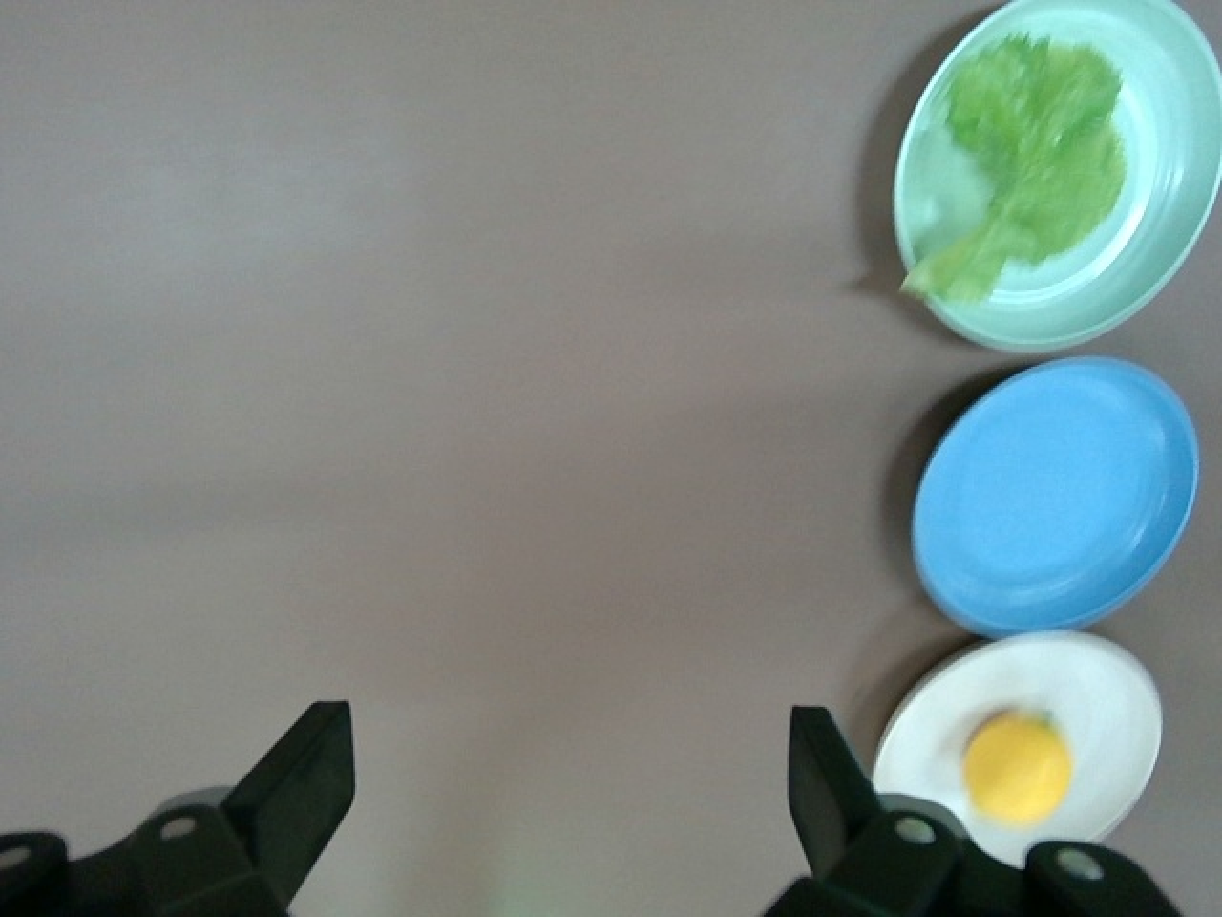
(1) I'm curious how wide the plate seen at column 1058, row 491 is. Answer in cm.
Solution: 21 cm.
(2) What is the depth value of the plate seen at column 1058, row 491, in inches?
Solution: 20 in.
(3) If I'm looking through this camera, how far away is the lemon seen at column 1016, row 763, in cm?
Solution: 54 cm.
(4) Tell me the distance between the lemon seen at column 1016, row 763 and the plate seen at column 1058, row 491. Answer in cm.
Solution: 20 cm.
